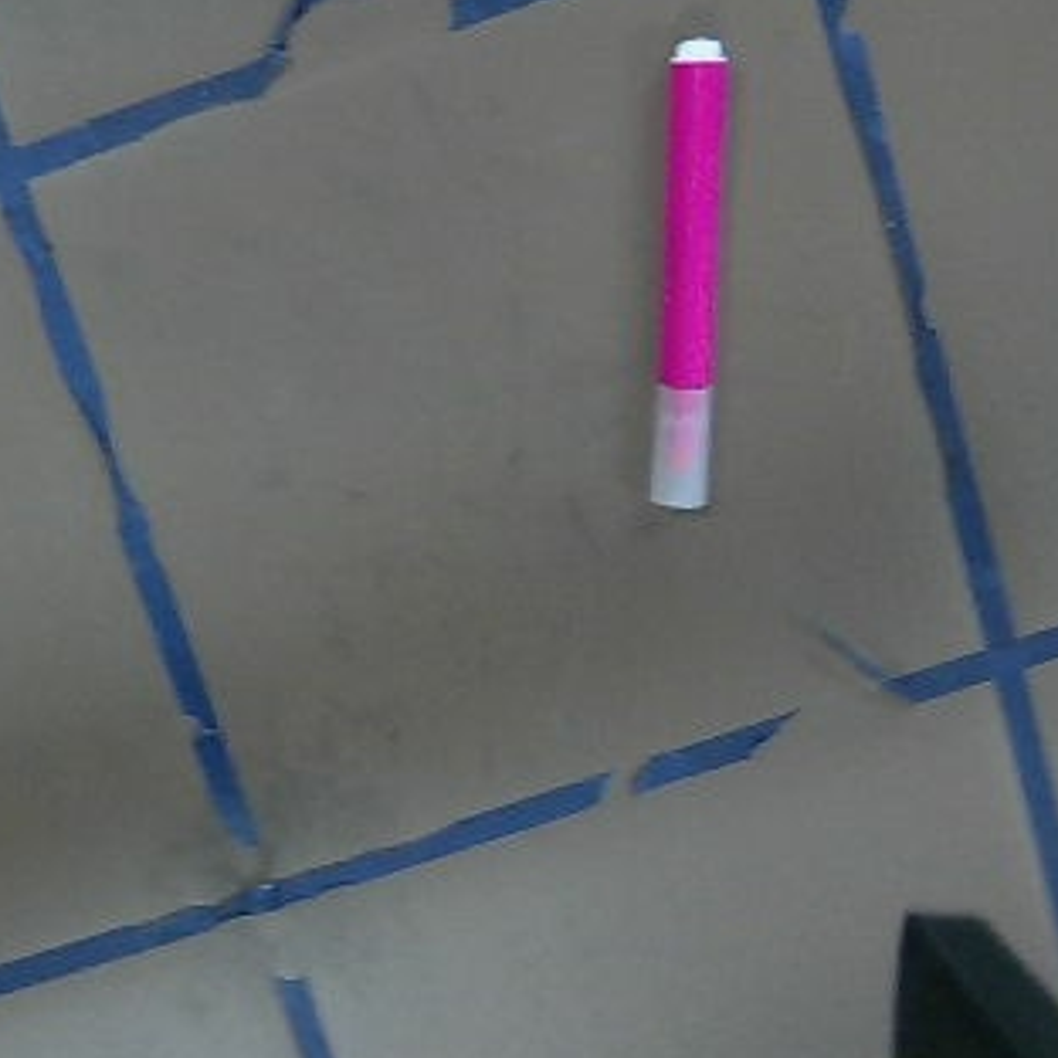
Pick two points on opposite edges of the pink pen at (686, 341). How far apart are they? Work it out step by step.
True size ≈ 13.4 cm
Edges: (678, 507), (701, 39)
Size in the image = √((701 - 678)² + (507 - 39)²) = 469 px
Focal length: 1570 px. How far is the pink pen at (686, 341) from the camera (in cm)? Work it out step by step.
Depth = focal length × true size / size in the image = 1570 × 13.4 / 469 = 44.9 cm
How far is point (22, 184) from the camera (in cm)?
45.2
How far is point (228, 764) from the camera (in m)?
0.481
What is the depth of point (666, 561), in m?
0.471
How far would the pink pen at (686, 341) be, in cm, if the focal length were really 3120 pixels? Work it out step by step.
Depth = focal length × true size / size in the image = 3120 × 13.4 / 469 = 89.1 cm
